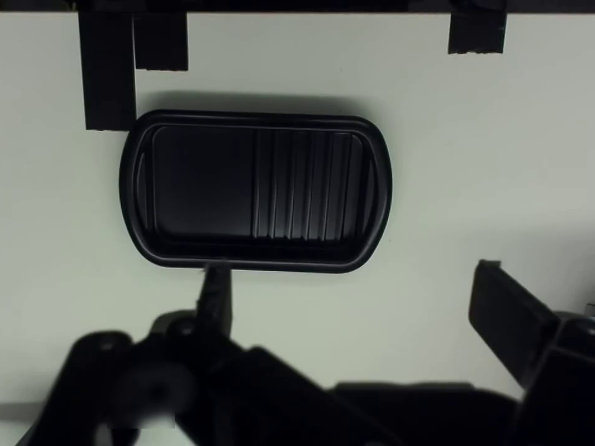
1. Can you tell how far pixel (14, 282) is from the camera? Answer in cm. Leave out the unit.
47.0
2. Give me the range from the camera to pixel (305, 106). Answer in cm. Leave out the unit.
44.1
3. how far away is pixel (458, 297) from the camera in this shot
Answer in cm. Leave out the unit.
50.0
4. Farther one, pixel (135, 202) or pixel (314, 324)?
pixel (314, 324)
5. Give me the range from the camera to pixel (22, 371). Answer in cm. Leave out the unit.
49.8
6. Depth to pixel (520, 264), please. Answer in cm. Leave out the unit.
49.4
